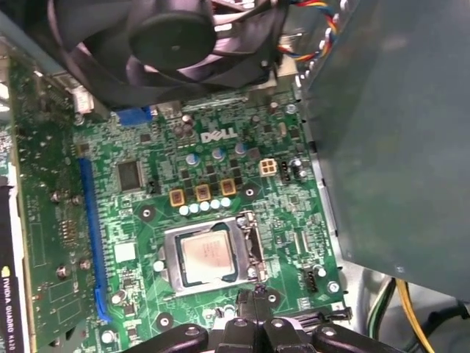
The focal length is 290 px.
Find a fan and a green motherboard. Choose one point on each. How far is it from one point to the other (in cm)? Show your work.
Fan: pixel (139, 53), depth ≈ 12.0 cm
Green motherboard: pixel (200, 198), depth ≈ 20.3 cm
Gap in the image plane ≈ 6.8 cm
Depth gap = 20.3 - 12.0 = 8.3 cm
Straight-line distance = √(gap in the image plane² + depth gap²) = √(6.8² + 8.3²) = 10.7 cm
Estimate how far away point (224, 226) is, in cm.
20.4
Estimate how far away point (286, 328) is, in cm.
10.9
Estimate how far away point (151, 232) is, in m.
0.207
